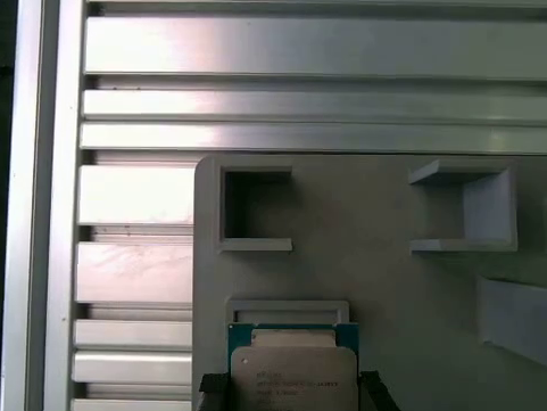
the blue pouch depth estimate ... Not in frame.
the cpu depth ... 149 millimeters.
